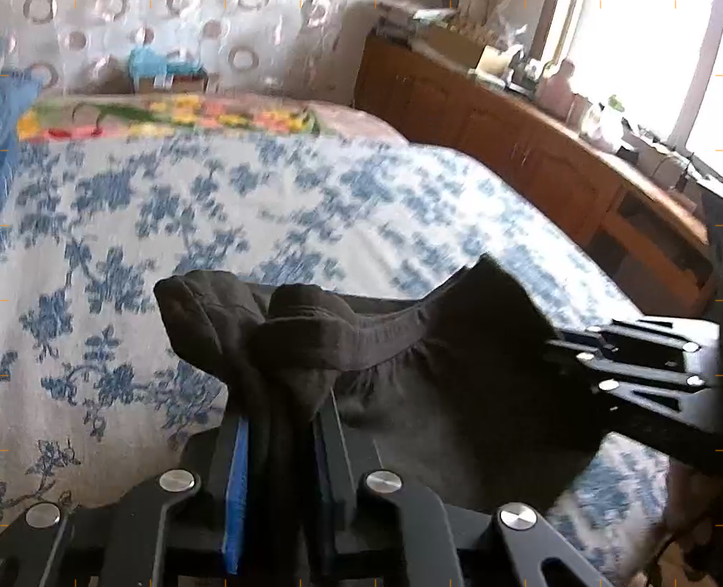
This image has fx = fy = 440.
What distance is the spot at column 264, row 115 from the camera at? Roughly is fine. 1144 mm from the camera.
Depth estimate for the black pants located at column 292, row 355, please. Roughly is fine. 103 mm from the camera.
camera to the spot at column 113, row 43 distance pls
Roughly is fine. Its depth is about 1330 mm.
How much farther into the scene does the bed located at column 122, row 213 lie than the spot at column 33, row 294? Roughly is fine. By about 71 mm.
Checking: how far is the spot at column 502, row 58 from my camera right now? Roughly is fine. About 1564 mm from the camera.
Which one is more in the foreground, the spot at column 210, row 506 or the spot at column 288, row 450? The spot at column 210, row 506 is closest.
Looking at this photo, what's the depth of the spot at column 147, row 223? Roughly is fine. Maybe 247 mm.
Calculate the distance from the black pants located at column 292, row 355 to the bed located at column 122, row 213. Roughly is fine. 208 mm
